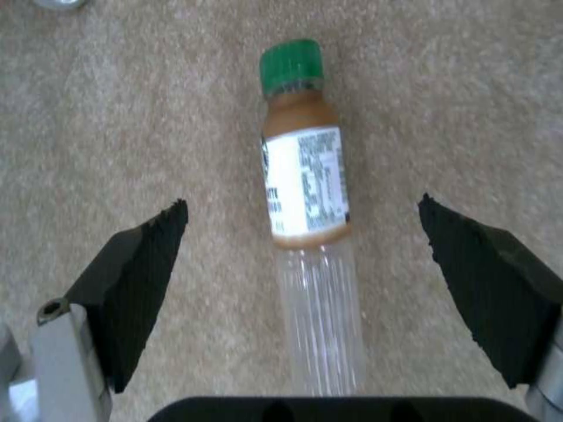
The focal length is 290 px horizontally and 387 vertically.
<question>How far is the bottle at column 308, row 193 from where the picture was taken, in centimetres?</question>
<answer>18.0 cm</answer>
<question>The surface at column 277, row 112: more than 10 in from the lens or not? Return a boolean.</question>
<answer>false</answer>
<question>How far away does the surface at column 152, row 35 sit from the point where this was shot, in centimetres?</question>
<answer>22.5 cm</answer>
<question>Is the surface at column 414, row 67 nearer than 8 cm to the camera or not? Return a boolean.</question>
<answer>false</answer>
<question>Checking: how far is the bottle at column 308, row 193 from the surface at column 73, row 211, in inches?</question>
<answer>8.6 in</answer>
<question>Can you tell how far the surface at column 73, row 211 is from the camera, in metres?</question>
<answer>0.256 m</answer>
